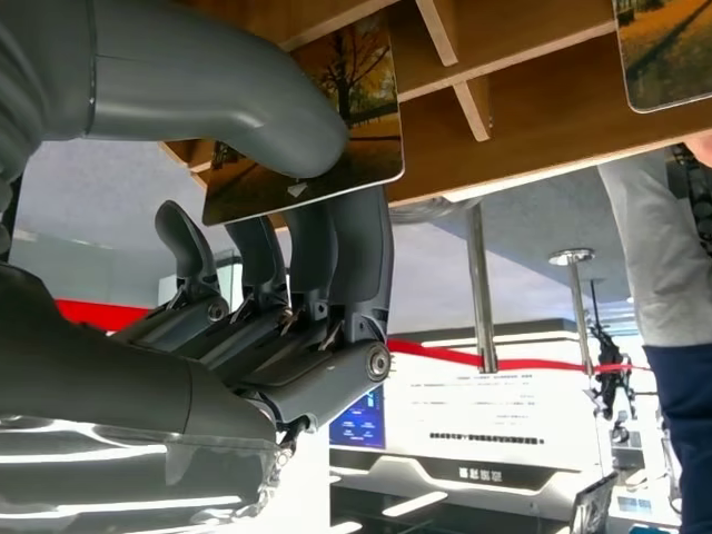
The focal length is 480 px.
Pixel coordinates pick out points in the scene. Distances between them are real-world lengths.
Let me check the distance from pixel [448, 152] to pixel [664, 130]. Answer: Close to 5.4 centimetres.
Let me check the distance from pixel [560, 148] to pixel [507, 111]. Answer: Close to 1.9 centimetres.
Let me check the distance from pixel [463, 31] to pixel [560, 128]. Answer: Close to 3.9 centimetres.
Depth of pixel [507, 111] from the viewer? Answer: About 14.0 centimetres.
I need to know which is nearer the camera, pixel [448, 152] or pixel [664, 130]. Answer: Looks like pixel [664, 130].
